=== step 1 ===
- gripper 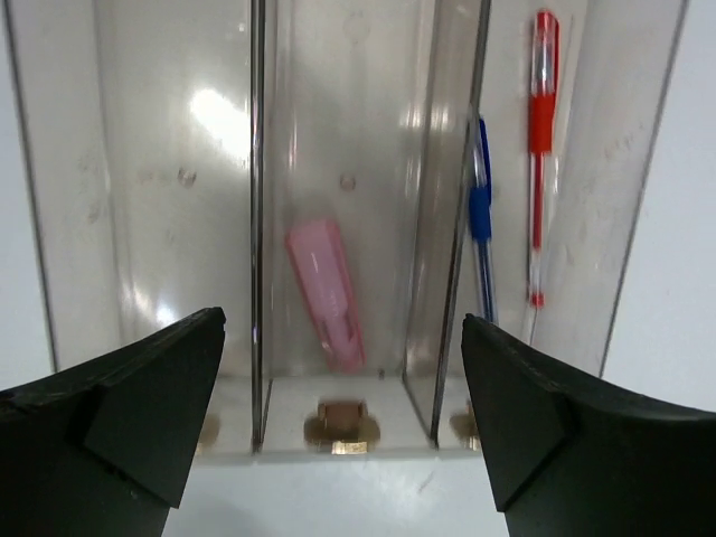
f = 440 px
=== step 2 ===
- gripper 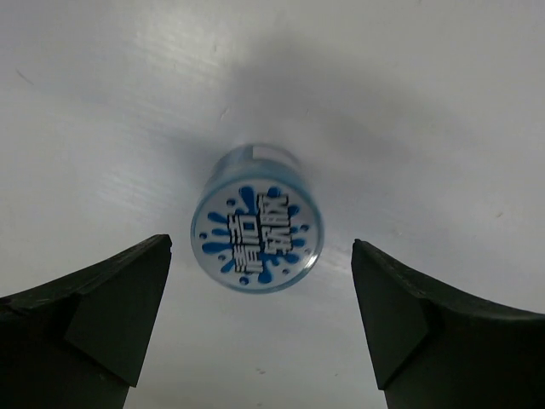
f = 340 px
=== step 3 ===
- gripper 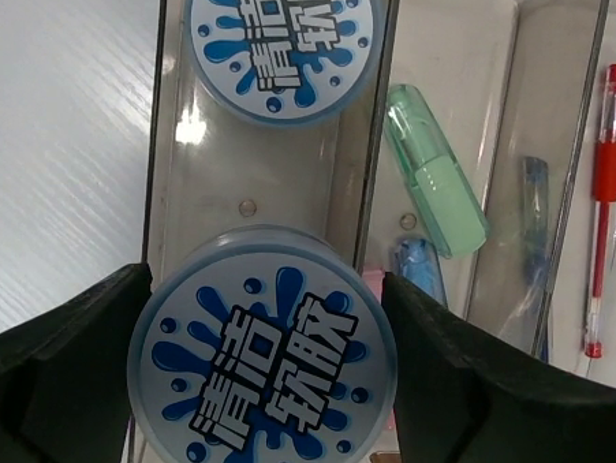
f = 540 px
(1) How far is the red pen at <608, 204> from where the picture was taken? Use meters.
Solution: 0.275 m
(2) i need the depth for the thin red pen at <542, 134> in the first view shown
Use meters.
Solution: 0.223 m
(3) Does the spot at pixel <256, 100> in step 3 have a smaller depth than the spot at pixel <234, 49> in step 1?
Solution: yes
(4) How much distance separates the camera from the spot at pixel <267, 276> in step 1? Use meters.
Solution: 0.231 m
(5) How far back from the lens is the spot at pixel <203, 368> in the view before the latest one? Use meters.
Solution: 0.276 m
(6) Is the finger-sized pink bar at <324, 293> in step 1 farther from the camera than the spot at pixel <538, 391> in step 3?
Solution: yes
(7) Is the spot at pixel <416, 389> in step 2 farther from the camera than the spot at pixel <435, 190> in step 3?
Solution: no
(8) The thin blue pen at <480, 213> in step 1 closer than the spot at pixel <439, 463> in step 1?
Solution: yes
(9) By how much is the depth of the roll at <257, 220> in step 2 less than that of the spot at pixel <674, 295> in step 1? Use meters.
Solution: 0.113 m
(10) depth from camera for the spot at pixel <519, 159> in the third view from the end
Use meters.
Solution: 0.233 m
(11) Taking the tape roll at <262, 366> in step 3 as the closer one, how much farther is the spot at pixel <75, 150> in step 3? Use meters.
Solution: 0.122 m
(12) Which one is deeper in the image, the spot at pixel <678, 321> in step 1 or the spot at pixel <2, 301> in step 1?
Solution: the spot at pixel <678, 321> in step 1
